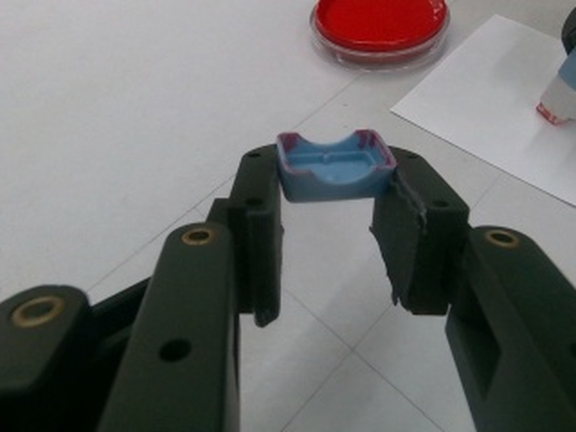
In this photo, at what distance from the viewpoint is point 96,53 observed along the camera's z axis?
258 mm

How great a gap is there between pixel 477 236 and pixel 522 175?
0.110 meters

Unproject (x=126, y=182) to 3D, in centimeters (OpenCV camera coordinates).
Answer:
(-7.7, -1.6, 19.0)

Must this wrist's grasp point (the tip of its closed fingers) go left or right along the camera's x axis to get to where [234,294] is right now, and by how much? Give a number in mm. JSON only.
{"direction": "left", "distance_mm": 19}

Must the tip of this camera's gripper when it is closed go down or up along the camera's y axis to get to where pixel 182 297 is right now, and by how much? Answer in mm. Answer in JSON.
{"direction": "down", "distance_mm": 18}

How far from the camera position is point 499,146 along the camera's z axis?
0.575ft

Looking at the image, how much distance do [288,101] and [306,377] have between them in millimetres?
140

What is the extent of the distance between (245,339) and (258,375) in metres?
0.013

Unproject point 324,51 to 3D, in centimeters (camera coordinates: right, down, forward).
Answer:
(2.2, -9.8, 23.1)

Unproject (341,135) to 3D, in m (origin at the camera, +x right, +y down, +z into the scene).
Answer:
(0.026, -0.039, 0.191)

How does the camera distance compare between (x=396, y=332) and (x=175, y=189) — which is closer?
(x=396, y=332)

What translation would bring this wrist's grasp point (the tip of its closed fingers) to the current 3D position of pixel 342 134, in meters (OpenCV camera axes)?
(0.018, -0.036, 0.084)

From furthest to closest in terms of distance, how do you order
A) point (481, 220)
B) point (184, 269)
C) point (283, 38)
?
point (283, 38)
point (481, 220)
point (184, 269)

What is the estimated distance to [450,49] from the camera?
21.9 cm

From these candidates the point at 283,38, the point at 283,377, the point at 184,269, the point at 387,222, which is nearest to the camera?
the point at 184,269

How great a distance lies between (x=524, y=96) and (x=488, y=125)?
0.030 metres

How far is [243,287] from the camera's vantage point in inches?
3.43

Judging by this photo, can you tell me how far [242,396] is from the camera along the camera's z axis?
129 mm

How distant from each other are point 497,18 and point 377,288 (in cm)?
19.4

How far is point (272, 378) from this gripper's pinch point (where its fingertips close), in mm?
65

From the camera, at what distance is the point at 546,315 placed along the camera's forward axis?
5.8 cm

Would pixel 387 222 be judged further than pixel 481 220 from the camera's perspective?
No

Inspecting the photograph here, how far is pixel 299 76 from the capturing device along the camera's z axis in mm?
221

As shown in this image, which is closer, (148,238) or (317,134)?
(148,238)

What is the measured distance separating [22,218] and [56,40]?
155mm

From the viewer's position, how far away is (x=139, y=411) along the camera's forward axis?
0.046 meters

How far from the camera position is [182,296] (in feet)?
0.207
